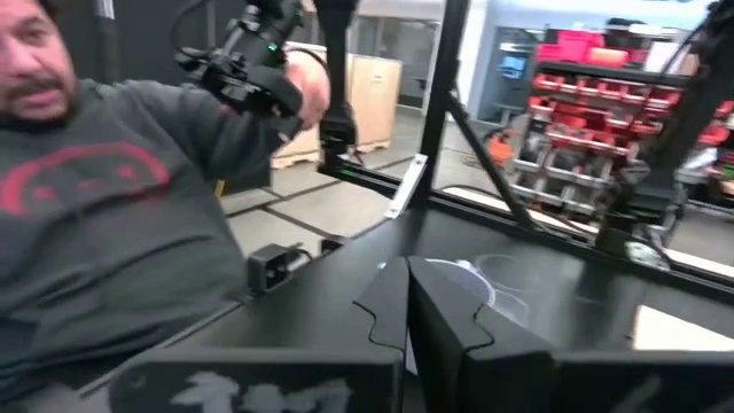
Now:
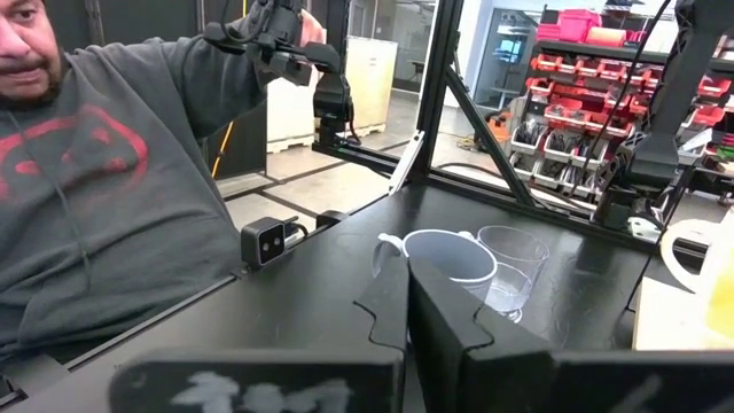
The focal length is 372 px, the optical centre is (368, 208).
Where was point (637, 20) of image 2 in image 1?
[638, 38]
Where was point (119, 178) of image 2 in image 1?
[134, 204]
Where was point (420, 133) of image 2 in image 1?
[423, 158]
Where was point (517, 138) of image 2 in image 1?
[521, 156]
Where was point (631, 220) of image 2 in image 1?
[630, 245]
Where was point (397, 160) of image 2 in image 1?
[399, 182]
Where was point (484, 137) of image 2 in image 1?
[484, 160]
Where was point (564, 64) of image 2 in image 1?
[566, 84]
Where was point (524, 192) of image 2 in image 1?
[525, 216]
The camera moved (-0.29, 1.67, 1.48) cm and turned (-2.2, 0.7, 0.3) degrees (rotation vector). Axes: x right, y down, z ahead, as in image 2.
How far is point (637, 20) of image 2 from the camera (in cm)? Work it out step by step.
Same point in image 1: (638, 38)
Lens distortion: small
Without the rotation = (638, 38) rotated by (2.2, -0.7, -0.3) degrees = (635, 21)
Shift in x = 635 - 637 = -2 px, too small to triangulate
Estimated depth ≈ 245.9 cm
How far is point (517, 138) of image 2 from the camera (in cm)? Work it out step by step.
Same point in image 1: (521, 156)
Lens distortion: small
Without the rotation = (521, 156) rotated by (2.2, -0.7, -0.3) degrees = (516, 141)
Shift in y = 141 - 138 = 3 px, too small to triangulate
Estimated depth ≈ 228.2 cm
